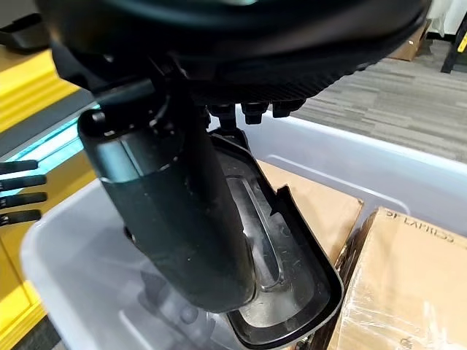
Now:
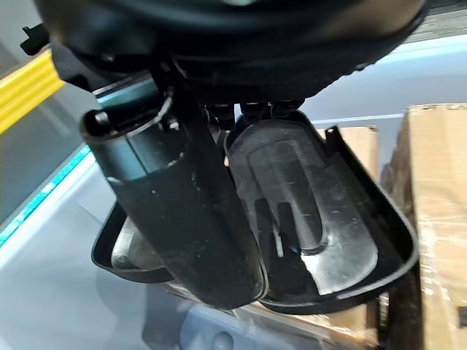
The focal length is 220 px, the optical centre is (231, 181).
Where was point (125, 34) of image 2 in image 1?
on the gripper
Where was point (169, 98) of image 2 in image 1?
on the gripper
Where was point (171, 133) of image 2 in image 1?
on the gripper
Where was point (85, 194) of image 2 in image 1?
hidden
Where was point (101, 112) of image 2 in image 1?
on the gripper
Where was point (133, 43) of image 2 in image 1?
on the gripper
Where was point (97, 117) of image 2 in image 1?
on the gripper
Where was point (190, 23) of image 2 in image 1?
on the gripper
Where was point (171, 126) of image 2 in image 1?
on the gripper
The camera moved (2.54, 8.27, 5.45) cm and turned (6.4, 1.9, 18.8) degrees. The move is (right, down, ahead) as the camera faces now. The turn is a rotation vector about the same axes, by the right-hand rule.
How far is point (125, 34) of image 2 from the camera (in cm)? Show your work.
Same point in image 1: it moves with the camera, so can't triangulate
Depth: about 4.5 cm
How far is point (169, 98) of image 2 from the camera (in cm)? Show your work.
Same point in image 1: it moves with the camera, so can't triangulate
Depth: about 5.2 cm
